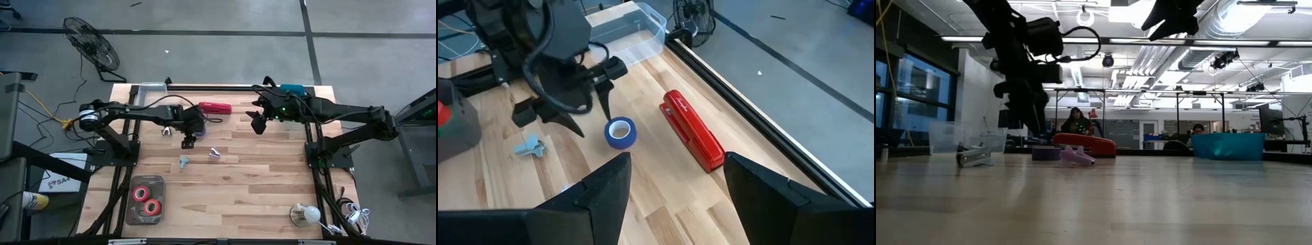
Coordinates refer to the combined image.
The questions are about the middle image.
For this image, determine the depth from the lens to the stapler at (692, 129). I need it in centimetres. I'd estimate 39.3 centimetres.
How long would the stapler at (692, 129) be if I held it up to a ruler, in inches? 6.6 inches end to end.
